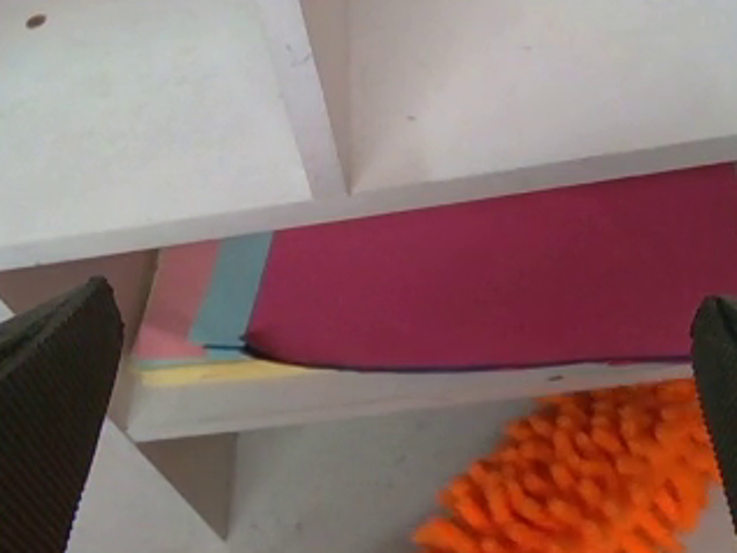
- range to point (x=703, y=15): 285 millimeters.
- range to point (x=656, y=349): 352 millimeters.
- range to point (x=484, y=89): 289 millimeters.
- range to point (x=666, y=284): 368 millimeters.
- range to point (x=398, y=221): 413 millimeters.
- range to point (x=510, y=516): 360 millimeters.
